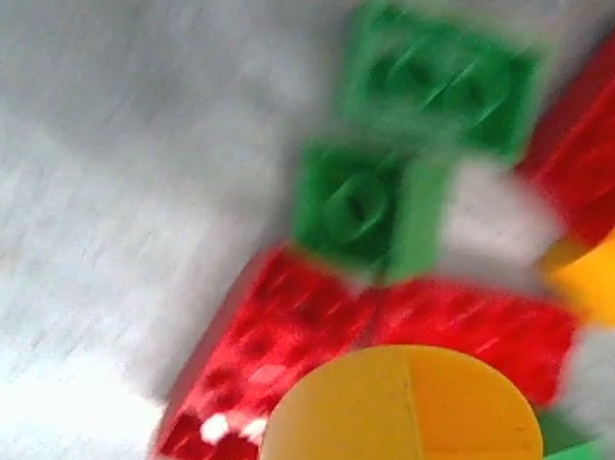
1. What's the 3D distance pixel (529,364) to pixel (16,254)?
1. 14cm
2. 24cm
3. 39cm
1
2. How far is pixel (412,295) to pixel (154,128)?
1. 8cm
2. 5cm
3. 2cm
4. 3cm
1
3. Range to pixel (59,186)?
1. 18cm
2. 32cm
1
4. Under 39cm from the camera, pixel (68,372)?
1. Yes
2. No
1
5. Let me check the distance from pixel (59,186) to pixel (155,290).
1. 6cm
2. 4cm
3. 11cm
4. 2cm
2
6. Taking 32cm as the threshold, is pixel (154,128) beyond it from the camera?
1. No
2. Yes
1
